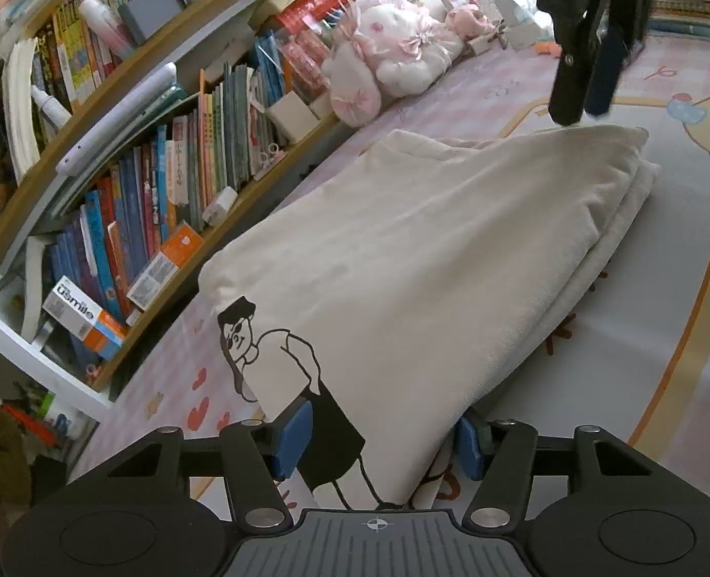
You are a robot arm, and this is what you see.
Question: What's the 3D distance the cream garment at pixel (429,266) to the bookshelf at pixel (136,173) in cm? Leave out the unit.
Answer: 54

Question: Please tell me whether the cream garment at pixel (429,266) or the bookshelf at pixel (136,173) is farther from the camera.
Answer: bookshelf

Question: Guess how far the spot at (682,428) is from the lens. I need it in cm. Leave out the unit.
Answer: 9

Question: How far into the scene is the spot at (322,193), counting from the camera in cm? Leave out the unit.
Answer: 38

